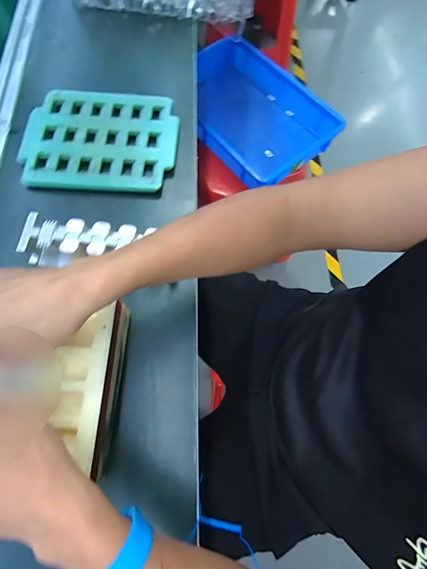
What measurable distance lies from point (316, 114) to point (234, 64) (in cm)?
29.3

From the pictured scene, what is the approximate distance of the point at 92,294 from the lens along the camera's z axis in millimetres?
251

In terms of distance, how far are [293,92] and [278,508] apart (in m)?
0.907

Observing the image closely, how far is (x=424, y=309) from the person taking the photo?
0.233 metres

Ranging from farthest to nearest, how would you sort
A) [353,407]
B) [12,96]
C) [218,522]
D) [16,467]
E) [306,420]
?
[12,96], [218,522], [306,420], [353,407], [16,467]

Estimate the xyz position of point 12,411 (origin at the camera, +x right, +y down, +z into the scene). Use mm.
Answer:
(-147, 93, 228)

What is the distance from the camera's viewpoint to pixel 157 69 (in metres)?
0.671

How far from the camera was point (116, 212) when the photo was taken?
468 millimetres

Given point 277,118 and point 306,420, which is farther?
point 277,118

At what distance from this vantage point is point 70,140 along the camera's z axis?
482 mm

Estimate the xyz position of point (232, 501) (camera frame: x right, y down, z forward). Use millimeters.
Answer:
(27, 308, 442)

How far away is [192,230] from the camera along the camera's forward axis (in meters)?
0.278

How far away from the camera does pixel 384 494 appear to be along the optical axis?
0.245 m

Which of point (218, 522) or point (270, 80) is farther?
point (270, 80)

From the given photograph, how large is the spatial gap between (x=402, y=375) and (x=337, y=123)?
28.06 inches

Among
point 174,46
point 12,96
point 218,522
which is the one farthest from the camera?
point 174,46

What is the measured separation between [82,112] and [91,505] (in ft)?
1.737

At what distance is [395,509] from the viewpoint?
234 millimetres

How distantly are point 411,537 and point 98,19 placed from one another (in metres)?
0.894

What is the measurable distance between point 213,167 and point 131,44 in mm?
304

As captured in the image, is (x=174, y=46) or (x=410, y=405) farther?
(x=174, y=46)

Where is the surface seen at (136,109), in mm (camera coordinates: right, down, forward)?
(-127, -288, 511)

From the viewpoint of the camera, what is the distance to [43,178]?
17.72 inches
